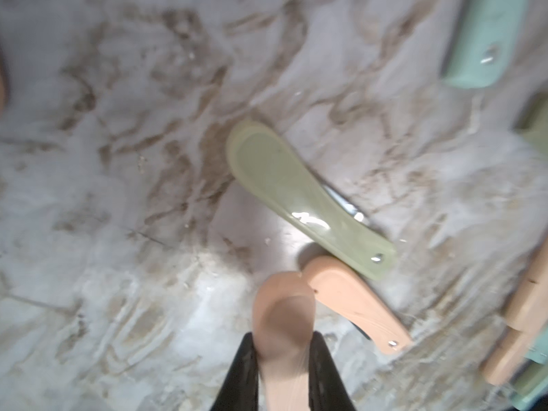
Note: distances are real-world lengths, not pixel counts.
Straight-line distance, pixel (50, 23) to pixel (336, 391): 0.13 m.
Of pixel (50, 23) and pixel (471, 373), the one sitting further away is pixel (471, 373).
The camera is separated from pixel (17, 187) by 0.09 m.
From where the picture was taken, pixel (26, 129) is about 0.08 m away.
